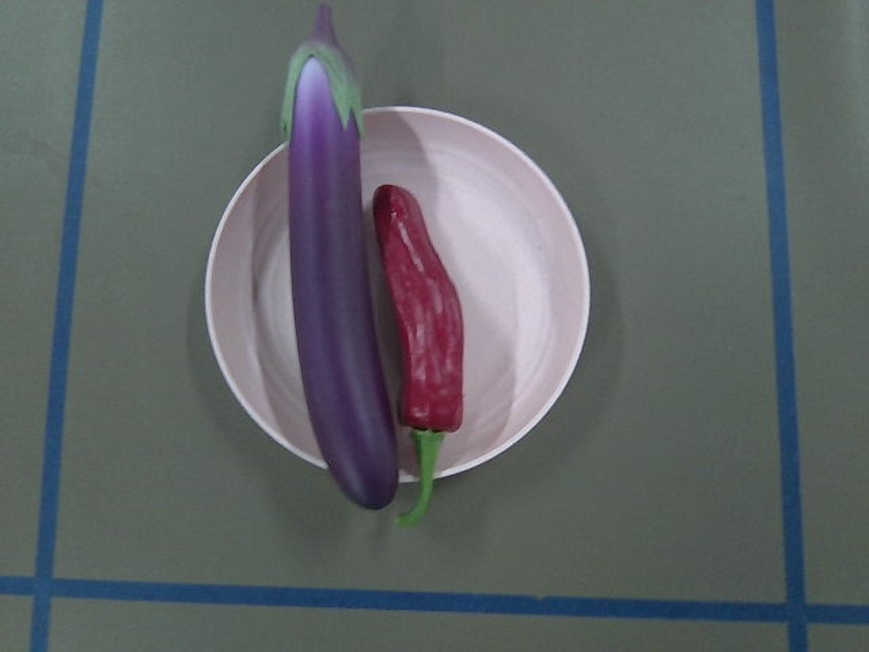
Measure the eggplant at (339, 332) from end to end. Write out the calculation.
True size ≈ 22.6 cm
Edge pixels: (309, 38), (358, 504)
Size in the image = √((358 - 309)² + (504 - 38)²) = 469 px
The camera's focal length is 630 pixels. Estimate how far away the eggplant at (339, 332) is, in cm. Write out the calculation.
Depth = focal length · true size / size in the image = 630 · 22.6 / 469 = 30.4 cm
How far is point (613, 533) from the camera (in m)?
0.337
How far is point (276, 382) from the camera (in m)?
0.339
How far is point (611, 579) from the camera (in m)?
0.334
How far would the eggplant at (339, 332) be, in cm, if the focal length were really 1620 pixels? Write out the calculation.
Depth = focal length · true size / size in the image = 1620 · 22.6 / 469 = 78.1 cm
